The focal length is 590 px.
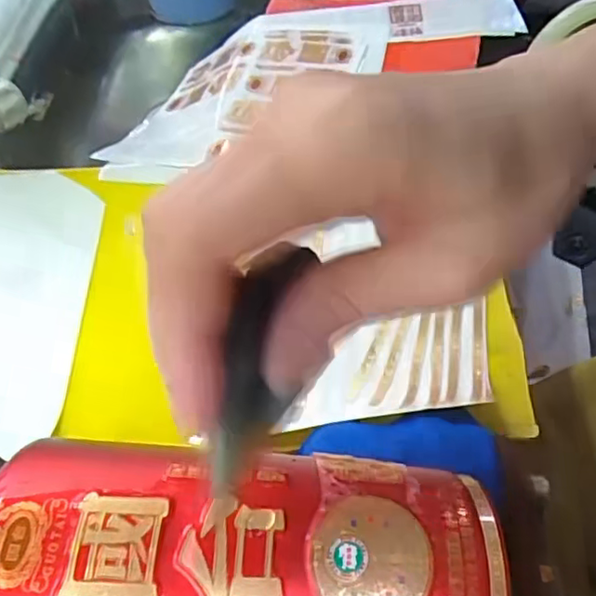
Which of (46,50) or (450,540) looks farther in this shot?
(46,50)

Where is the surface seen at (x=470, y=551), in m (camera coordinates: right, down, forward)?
(0.056, 0.082, 0.189)

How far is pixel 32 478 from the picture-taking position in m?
0.21

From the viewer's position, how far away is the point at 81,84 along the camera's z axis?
77.0 cm

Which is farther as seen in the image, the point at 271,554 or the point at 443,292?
the point at 271,554

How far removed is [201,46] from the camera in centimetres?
77.0

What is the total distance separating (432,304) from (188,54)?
0.71 meters

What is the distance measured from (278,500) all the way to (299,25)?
52.9cm

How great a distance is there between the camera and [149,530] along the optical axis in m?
0.18

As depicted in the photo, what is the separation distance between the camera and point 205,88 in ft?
1.86

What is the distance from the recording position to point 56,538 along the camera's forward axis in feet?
0.59

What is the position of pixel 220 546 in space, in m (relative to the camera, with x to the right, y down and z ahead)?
(-0.023, 0.075, 0.182)

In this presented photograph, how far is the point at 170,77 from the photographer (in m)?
0.75

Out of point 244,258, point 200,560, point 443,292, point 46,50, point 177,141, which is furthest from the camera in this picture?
point 46,50

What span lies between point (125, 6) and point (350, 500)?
0.77 m

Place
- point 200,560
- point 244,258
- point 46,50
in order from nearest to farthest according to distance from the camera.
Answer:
point 244,258 < point 200,560 < point 46,50

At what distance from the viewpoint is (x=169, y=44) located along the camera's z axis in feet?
2.46

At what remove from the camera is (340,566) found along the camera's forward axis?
182mm

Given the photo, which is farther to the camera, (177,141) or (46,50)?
(46,50)

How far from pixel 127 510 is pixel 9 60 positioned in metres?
0.61

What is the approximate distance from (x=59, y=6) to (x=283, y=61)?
34.7 centimetres

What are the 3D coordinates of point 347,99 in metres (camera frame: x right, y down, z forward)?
(0.011, -0.044, 0.130)

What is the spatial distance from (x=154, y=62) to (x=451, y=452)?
653 mm
